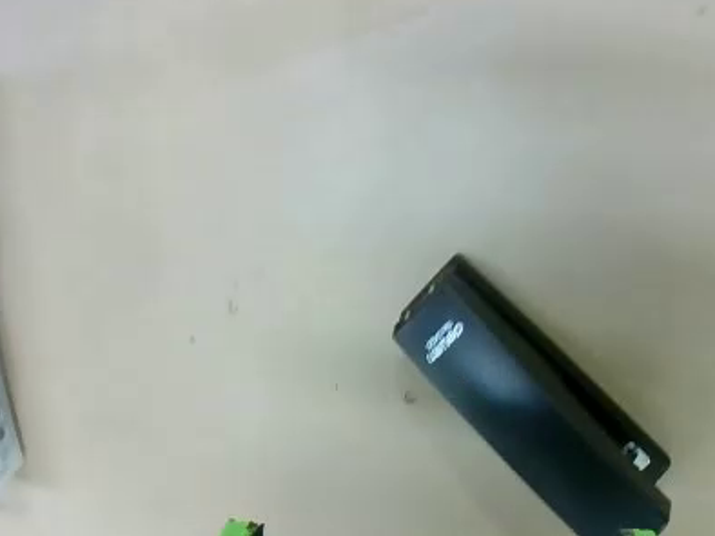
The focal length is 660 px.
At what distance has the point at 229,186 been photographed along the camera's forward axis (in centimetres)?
25.7

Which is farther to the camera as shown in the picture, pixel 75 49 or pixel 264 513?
pixel 264 513

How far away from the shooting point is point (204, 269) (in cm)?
26.9

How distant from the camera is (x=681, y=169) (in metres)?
0.211

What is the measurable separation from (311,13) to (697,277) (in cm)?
17.2

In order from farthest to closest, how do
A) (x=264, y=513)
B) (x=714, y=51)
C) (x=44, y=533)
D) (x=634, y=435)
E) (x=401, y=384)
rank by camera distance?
(x=44, y=533) > (x=264, y=513) > (x=401, y=384) > (x=634, y=435) > (x=714, y=51)

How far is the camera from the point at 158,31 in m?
0.250

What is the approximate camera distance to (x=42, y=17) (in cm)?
26.2

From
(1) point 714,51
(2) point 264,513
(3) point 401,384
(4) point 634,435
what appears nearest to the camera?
(1) point 714,51

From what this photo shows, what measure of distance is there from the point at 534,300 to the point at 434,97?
0.271 feet

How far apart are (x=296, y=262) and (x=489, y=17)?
0.118 m

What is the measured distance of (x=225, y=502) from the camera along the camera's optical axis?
0.974ft

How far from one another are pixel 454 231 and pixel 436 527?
131 mm

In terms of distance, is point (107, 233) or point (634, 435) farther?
point (107, 233)

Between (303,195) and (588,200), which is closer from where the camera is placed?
(588,200)

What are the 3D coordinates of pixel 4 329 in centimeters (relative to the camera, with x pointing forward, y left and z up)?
(31.0, 18.6, -2.8)

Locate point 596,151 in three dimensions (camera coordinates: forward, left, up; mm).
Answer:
(218, -83, 42)

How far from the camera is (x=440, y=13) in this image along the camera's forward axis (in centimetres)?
22.1

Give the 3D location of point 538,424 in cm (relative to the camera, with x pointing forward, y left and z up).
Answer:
(20.0, -5.8, -4.9)

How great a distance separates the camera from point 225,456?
0.950 ft

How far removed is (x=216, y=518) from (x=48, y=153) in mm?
192

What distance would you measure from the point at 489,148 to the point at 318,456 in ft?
0.486

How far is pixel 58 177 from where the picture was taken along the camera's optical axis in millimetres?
278
